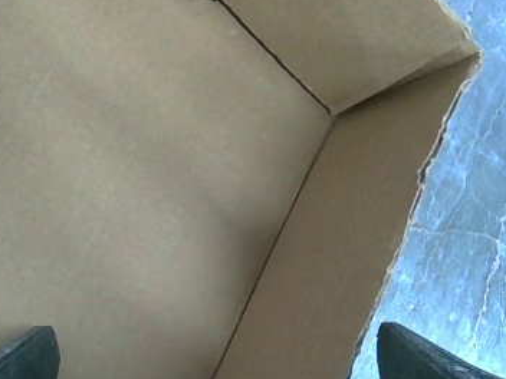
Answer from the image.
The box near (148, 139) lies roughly 6.5 cm from the fingertips.
